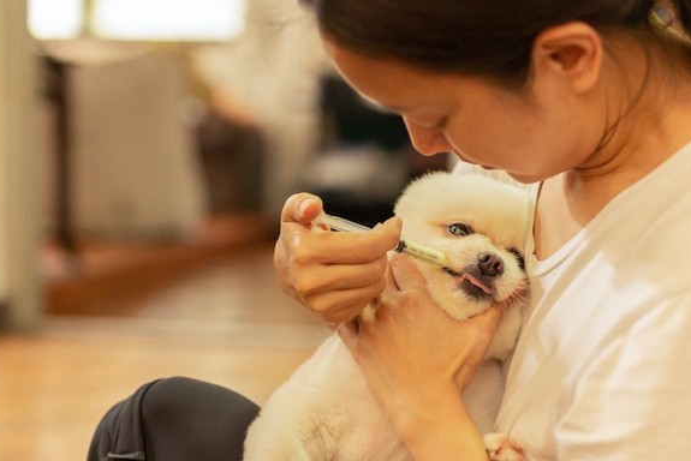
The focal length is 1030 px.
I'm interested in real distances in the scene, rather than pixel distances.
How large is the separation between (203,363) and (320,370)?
1.80 m

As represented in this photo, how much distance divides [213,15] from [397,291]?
5538 millimetres

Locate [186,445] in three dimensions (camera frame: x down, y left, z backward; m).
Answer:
(0.23, 0.17, -1.10)

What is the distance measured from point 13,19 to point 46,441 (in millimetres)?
1409

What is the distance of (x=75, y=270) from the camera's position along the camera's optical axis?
13.4ft

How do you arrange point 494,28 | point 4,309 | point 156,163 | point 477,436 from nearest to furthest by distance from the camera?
1. point 494,28
2. point 477,436
3. point 4,309
4. point 156,163

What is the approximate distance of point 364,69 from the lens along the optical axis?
0.77 metres

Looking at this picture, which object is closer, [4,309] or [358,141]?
[4,309]

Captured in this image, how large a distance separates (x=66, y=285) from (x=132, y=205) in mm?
1108

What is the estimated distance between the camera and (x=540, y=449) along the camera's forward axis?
0.85m

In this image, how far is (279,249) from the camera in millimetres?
945

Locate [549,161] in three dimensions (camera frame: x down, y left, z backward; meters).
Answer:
(-0.05, -0.16, -0.80)

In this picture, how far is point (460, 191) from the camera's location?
1027mm

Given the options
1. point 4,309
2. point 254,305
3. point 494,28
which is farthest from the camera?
point 254,305

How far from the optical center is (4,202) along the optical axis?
3.05 metres

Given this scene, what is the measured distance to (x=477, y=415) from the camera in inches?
38.7

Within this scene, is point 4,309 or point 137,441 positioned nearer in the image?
point 137,441

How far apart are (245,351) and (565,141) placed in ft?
7.41

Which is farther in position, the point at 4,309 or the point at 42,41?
the point at 42,41

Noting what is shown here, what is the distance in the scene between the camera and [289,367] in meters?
2.73

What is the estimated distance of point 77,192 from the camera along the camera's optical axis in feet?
15.7

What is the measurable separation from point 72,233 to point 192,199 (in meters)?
0.97

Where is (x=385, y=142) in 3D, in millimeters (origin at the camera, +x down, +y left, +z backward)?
(-482, -217, -5646)
